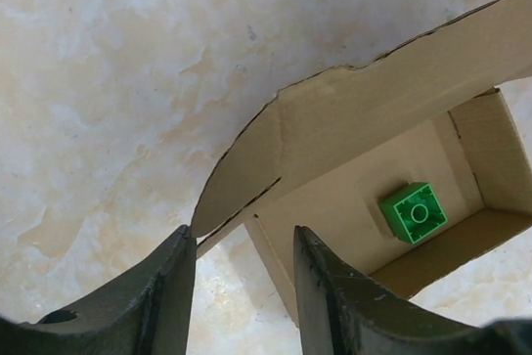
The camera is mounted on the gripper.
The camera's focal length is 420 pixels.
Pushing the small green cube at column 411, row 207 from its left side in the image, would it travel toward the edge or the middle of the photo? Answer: The edge
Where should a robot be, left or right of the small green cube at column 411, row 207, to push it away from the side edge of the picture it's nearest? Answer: Right
